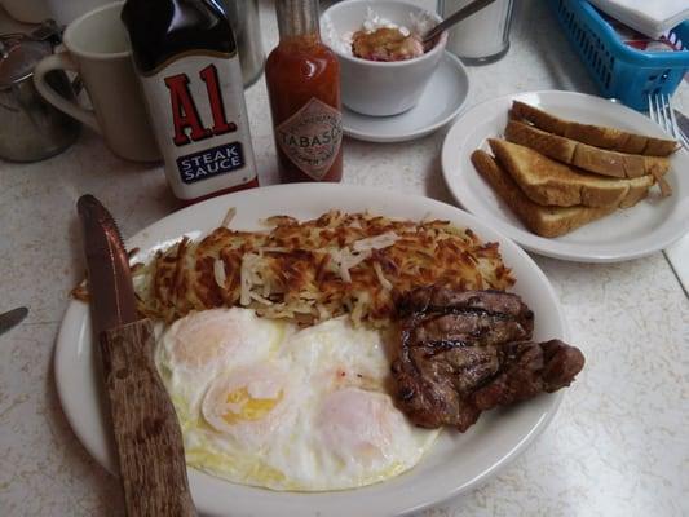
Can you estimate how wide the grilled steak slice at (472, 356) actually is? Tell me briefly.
About 7.8 cm, judging by the image.

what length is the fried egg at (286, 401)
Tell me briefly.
About 16.6 cm, I think.

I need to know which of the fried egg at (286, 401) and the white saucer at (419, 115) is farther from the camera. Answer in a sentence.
The white saucer is farther.

